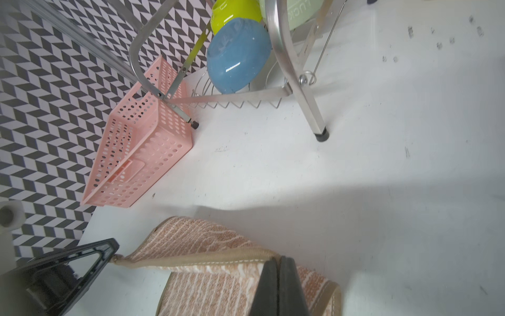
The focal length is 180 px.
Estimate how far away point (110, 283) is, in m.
0.330
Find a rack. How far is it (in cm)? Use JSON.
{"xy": [284, 57], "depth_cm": 13.9}
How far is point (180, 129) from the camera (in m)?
0.361
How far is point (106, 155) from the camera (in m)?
0.472
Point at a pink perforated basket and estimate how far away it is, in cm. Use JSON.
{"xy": [146, 138], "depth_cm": 31.7}
